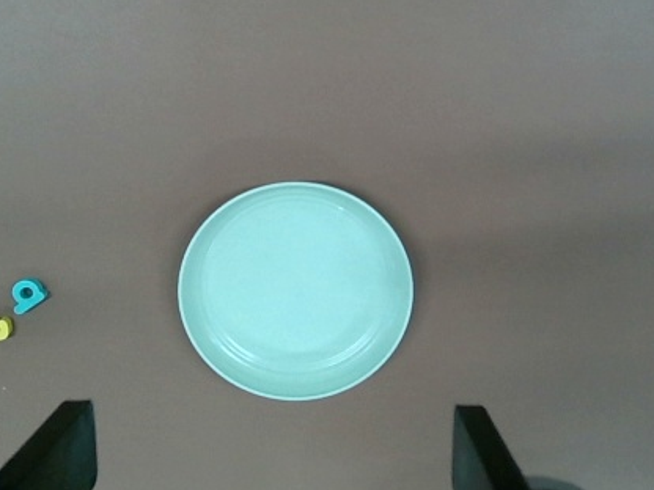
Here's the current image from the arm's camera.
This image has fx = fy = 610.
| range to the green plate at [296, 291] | 54 cm |
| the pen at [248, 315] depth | Not found |
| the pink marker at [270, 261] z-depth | Not found |
